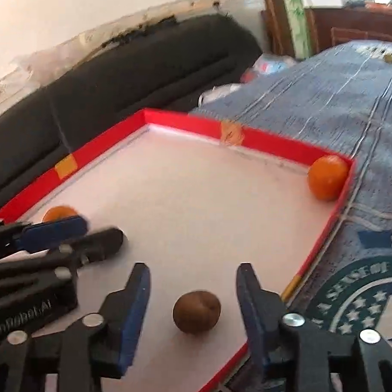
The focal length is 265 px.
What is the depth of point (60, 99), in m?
0.79
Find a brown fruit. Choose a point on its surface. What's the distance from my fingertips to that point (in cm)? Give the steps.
Where the fingertips would meet: at (195, 274), depth: about 12.9 cm
Brown fruit: at (197, 311), depth: about 12.3 cm
Forward = object depth - fingertip depth = 12.3 - 12.9 = -0.6 cm
Right of the fingertips: about 0.1 cm
Down from the fingertips: about 1.8 cm
Straight-line distance = sqrt(forward^2 + right^2 + down^2) = sqrt((-0.6)^2 + 0.1^2 + 1.8^2) = 1.9 cm
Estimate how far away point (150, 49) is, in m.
0.92
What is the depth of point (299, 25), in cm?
116.9
